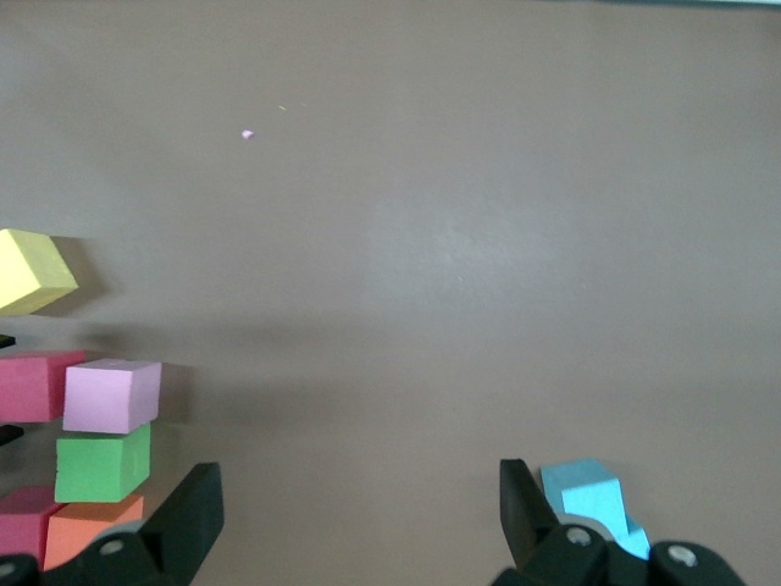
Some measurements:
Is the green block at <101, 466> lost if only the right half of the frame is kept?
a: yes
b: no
a: yes
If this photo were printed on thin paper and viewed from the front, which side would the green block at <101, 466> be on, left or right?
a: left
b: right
a: left
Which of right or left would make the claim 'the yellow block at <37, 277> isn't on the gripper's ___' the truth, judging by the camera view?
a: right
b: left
a: right
